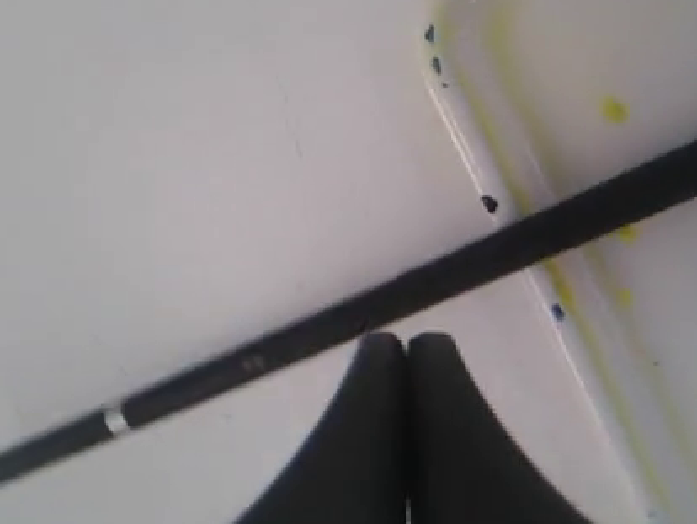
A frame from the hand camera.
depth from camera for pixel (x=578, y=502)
9.4 in
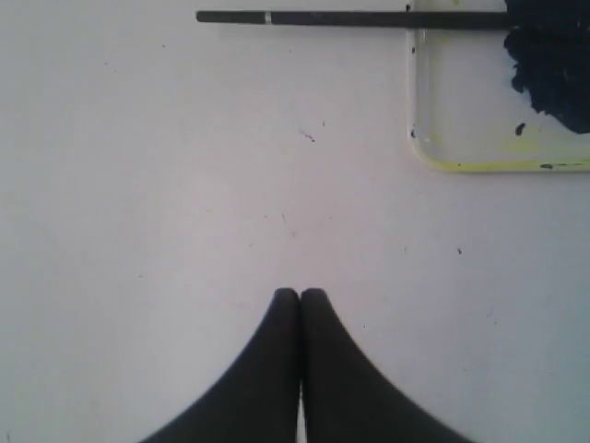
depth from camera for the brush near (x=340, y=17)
14.1 in
